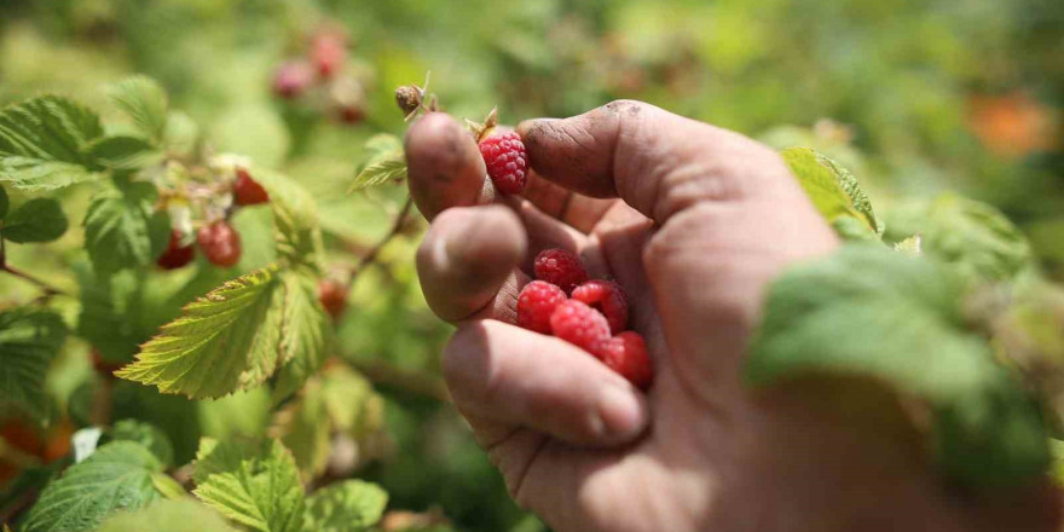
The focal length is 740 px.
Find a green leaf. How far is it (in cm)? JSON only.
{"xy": [902, 356], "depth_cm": 14.7}
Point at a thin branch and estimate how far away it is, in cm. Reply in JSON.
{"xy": [382, 242], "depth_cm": 27.2}
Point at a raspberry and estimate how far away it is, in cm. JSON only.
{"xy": [506, 161], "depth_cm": 22.3}
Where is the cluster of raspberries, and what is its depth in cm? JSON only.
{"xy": [584, 314], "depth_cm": 21.0}
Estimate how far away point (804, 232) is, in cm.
18.5
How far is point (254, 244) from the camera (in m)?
0.27
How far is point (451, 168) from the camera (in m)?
0.19
